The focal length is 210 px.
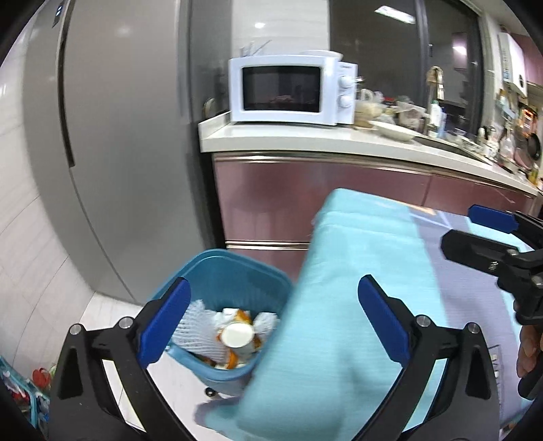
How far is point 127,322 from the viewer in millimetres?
61

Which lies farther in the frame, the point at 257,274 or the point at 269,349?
the point at 257,274

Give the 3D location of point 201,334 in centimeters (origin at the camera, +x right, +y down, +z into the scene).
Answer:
(-12.9, 20.7, 31.9)

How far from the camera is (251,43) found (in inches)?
25.99

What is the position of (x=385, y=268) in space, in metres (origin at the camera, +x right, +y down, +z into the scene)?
(0.158, 0.068, 0.258)

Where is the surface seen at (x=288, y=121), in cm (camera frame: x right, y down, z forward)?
(5.4, -34.7, 68.1)

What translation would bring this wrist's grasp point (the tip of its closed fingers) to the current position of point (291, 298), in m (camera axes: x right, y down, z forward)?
(0.022, 0.059, 0.105)

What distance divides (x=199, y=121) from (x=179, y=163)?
155 mm

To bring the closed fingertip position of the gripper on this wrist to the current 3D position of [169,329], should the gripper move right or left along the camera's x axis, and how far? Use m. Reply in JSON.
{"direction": "left", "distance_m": 0.048}

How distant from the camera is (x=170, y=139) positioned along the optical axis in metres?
0.46

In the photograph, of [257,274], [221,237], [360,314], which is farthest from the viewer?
[221,237]

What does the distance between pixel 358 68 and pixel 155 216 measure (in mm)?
1265

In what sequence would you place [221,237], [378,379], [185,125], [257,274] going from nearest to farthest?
[378,379]
[257,274]
[185,125]
[221,237]

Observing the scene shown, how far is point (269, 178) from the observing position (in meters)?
0.60

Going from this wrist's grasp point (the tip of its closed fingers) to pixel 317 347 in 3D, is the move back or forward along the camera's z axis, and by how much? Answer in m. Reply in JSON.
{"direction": "forward", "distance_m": 0.044}

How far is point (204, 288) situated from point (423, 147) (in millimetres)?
831

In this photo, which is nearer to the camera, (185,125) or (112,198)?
(185,125)

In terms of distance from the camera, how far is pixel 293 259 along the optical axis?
2.535 ft

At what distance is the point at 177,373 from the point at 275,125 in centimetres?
112.3

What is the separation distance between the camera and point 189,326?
1.023ft

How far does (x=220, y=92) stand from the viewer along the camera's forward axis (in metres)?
0.69

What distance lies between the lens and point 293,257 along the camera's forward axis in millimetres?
767

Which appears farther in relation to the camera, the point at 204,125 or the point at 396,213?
the point at 204,125

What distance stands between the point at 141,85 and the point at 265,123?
468mm

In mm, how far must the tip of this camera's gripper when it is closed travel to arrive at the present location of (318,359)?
113

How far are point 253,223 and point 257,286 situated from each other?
354mm

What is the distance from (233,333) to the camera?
1.059ft
